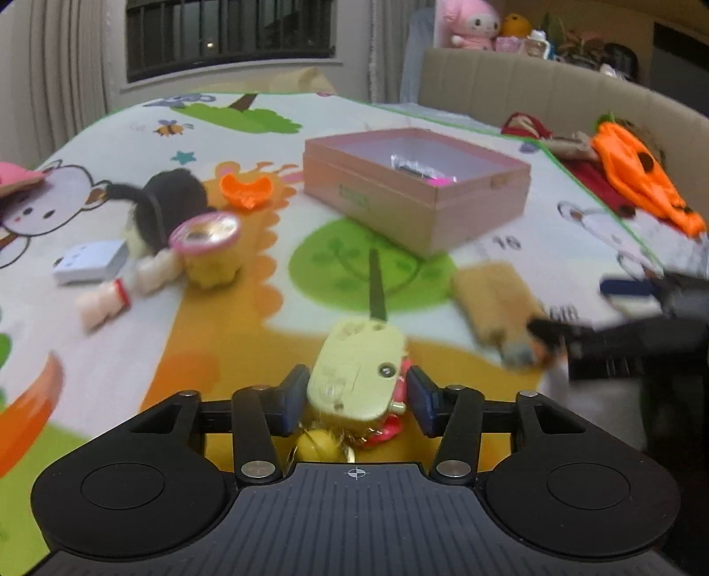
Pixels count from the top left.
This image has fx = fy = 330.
Q: How far does the camera sit from the tan fuzzy sleeve located at (496,305)? In meters, please. Digits only.
A: 0.210
Q: Camera-to-pale yellow toy located at (359,372) range? In meters, please. Digits only.
A: 0.132
Q: Estimate the distance that separates the white block located at (90,262) and the tan fuzzy sleeve located at (496,305). In meters, please. Digits only.
A: 0.340
Q: What's the camera depth reading for the pink box located at (390,208)? In meters, please. Digits only.
A: 0.288
Q: Which of the white block located at (90,262) and the spot at pixel (549,114) is at the greater distance from the camera?
A: spot at pixel (549,114)
Q: Say which is more distant from the camera: the spot at pixel (321,507) or the spot at pixel (227,289).
A: spot at pixel (227,289)
Q: Depth reading at the spot at pixel (574,251)? In meters, please. Digits only.
A: 0.308
Q: Tell me if the spot at pixel (305,81) is farther away than the spot at pixel (247,402).
A: Yes.
